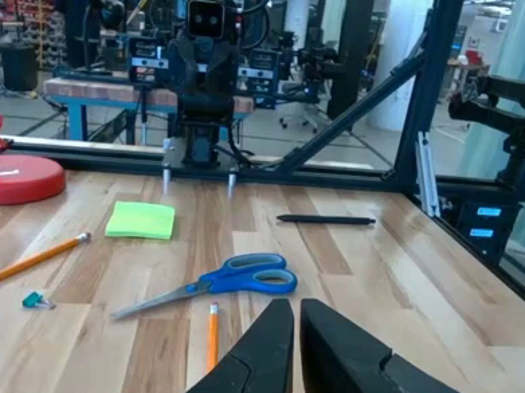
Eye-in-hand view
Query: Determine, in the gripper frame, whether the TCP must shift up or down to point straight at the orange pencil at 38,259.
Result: down
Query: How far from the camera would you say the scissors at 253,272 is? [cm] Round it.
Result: 45
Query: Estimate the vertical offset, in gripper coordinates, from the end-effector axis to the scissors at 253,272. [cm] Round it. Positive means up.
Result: -12
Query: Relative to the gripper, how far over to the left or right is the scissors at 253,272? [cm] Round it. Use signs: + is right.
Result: -2
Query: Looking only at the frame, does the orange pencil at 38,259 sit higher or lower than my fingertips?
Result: higher
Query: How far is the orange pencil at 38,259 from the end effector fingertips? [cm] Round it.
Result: 40
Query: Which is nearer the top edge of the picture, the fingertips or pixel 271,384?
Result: the fingertips
